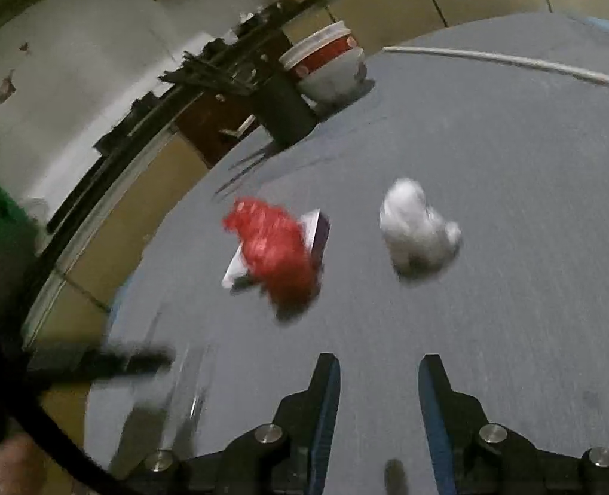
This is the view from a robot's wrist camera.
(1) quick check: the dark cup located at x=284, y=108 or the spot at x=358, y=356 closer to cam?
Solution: The closer one is the spot at x=358, y=356.
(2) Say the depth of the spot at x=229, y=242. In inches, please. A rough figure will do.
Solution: Roughly 17 in from the viewpoint.
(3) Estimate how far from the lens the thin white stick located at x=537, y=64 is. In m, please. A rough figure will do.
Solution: I'd say 0.30 m.
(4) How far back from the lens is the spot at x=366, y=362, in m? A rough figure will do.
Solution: Around 0.21 m.
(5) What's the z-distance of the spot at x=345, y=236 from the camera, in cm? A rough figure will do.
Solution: It's roughly 30 cm from the lens.
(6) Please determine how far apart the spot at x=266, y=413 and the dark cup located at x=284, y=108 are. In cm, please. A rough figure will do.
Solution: roughly 41 cm
